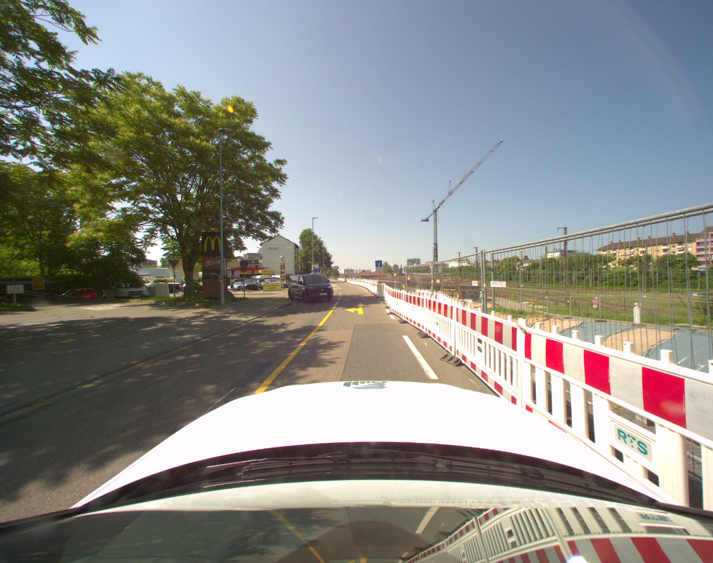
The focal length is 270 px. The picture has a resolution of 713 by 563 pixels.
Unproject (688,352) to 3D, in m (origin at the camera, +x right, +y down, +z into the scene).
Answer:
(13.67, 2.98, 11.15)

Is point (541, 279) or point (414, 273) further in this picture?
point (414, 273)

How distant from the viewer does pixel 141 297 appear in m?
21.1

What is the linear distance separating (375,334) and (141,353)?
17.8ft

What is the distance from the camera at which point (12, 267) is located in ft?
71.4

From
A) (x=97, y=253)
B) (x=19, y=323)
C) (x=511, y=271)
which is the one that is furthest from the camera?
(x=97, y=253)

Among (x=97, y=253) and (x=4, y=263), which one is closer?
(x=97, y=253)

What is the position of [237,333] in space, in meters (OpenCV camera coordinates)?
(-3.81, 1.64, 8.21)

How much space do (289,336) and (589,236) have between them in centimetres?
660

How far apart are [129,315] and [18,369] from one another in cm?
793

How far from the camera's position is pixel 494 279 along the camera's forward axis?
4682 mm

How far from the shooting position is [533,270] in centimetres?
332

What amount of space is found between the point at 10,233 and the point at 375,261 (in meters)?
25.8

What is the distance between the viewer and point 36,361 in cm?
529

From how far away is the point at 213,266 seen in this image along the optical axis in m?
17.0

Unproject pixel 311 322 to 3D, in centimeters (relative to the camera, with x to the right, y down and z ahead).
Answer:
(-187, 156, 1003)

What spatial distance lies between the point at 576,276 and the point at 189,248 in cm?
2050

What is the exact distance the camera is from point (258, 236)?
821 inches

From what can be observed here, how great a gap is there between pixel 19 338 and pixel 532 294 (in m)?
11.8

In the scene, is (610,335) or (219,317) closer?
(219,317)

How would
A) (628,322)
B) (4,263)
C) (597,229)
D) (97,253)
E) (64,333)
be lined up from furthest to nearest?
(4,263) → (97,253) → (64,333) → (597,229) → (628,322)

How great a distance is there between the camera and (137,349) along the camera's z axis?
241 inches

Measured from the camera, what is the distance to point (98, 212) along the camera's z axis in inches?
627
